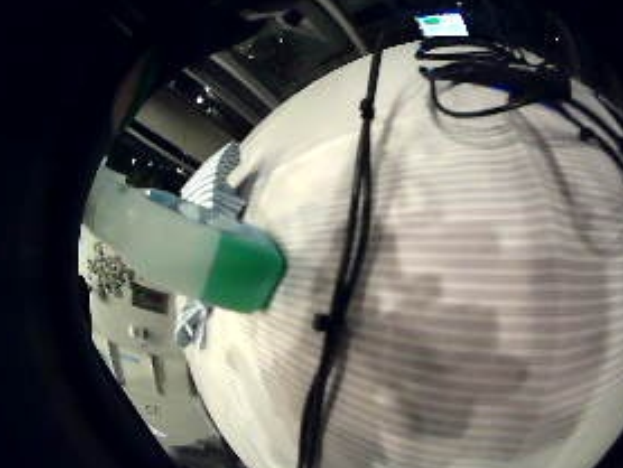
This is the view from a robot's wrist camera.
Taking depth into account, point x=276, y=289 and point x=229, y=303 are thirty-four millimetres apart.
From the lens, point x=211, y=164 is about two hundred twenty-four millimetres away.
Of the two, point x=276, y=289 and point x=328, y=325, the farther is point x=276, y=289.
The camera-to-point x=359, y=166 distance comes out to eighty-seven millimetres.
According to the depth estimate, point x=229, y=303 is one hundred six millimetres from the camera.
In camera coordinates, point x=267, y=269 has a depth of one hundred fourteen millimetres.
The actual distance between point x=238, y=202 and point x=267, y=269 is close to one hundred forty-four millimetres.
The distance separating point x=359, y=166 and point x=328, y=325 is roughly seventy-eight millimetres.
